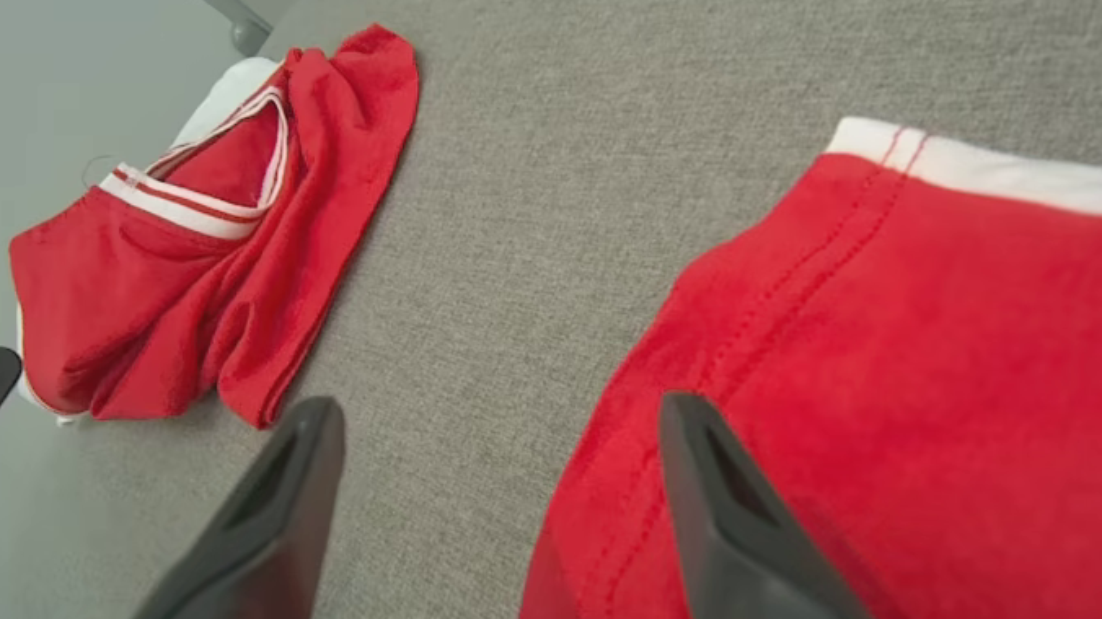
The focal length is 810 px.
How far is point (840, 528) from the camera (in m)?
0.15
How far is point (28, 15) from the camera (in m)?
0.70
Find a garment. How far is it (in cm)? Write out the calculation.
Pixel: (178, 277)
Edges: (37, 399), (397, 160)
Apparent size = √((397 - 37)² + (399 - 160)²) = 432 px
True size ≈ 17.5 cm
Depth = focal length × true size / apparent size = 810 × 17.5 / 432 = 32.8 cm
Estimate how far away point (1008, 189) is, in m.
0.15
